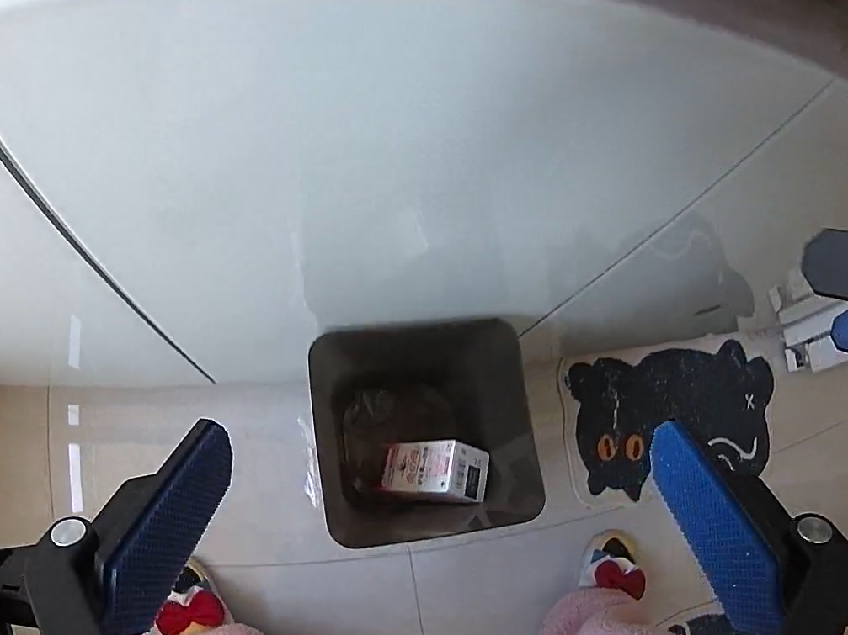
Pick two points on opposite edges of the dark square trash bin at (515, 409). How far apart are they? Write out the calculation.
True size ≈ 19.8 cm
Edges: (315, 445), (530, 413)
Size in the image = √((530 - 315)² + (445 - 413)²) = 217 px
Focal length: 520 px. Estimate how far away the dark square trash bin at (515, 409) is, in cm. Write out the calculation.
Distance from the camera = focal length · true size / size in the image = 520 · 19.8 / 217 = 47.4 cm
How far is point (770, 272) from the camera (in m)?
0.548
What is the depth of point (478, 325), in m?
0.506
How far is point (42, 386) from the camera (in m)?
0.665
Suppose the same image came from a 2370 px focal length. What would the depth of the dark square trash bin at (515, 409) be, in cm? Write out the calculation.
Distance from the camera = focal length · true size / size in the image = 2370 · 19.8 / 217 = 216.2 cm
